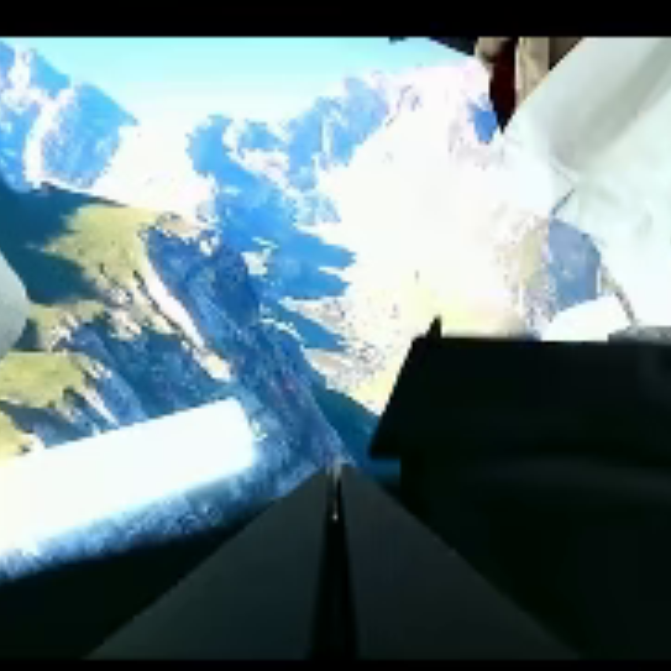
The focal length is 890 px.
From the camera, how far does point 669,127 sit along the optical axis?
0.960 meters

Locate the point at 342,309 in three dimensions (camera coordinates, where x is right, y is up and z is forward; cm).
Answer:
(0.7, 2.3, 80.8)

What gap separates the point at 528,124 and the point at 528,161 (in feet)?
0.139

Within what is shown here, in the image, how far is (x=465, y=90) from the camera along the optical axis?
1068 mm

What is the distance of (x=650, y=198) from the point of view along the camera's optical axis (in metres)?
1.027

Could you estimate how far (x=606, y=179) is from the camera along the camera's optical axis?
102.5cm

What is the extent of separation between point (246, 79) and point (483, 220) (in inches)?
11.35

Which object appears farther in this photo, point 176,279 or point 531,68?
point 531,68

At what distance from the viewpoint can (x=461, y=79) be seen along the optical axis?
1.076m

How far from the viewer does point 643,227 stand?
1047 mm

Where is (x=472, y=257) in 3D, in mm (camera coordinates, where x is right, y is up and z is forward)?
(140, 80, 921)

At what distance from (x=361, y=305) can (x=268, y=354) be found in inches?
4.70

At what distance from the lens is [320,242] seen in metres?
0.843

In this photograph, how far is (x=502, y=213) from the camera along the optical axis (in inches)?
38.54

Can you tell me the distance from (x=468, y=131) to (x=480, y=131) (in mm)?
17

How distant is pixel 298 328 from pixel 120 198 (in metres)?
0.190

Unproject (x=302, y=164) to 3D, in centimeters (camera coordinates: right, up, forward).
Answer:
(-3.3, 16.9, 88.7)

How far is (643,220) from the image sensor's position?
1.043 m

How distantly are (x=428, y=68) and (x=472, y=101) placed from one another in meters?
0.065

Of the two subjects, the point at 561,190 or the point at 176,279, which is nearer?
the point at 176,279
